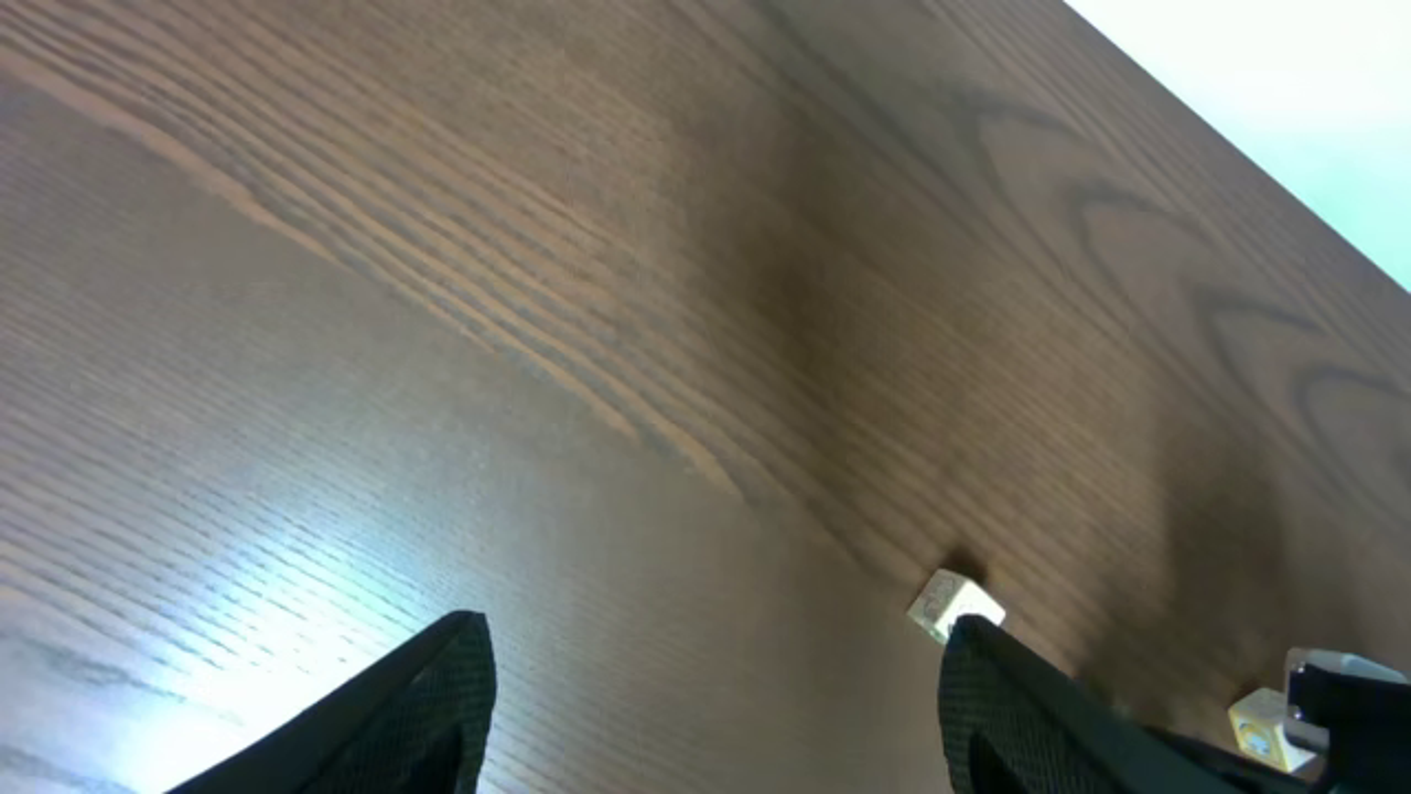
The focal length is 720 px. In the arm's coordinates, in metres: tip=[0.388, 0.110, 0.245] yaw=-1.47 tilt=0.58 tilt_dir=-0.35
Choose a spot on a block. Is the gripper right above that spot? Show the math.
Block: at (953, 596)
Spot straight below the gripper: (562, 497)
Offset right in the image ≈ 0.193 m
Offset up in the image ≈ -0.050 m
Image right, in the arm's axes = (cos(yaw), sin(yaw)) = (cos(-1.47), sin(-1.47)) = (0.101, -0.995)
Image up, in the arm's axes = (-sin(yaw), cos(yaw)) = (0.995, 0.101)
Move = offset right × image right + offset up × image up = 0.193 × (0.101, -0.995) + (-0.050) × (0.995, 0.101) = (-0.030, -0.197) m
Goal = tip + move = (0.388, 0.110) + (-0.030, -0.197) = (0.358, -0.087) m
Length of the move = √((-0.030)² + (-0.197)²) = 0.199 m
Lined up (within 0.02 m)? 0.199 ≥ 0.02, so no
